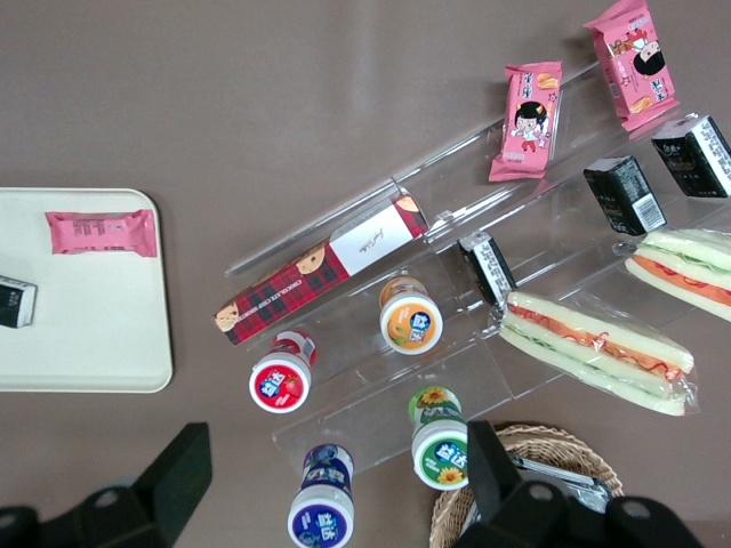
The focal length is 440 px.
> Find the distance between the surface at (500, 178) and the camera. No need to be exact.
~48 centimeters.
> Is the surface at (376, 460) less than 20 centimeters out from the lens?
No.
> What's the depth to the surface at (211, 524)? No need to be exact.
~63 centimeters.
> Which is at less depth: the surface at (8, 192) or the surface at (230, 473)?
The surface at (8, 192).
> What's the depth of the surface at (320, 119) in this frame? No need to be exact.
~51 centimeters.
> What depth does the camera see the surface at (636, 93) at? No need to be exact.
~45 centimeters.
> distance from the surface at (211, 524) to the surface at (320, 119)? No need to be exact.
~58 centimeters.
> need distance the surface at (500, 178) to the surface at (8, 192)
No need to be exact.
~58 centimeters.
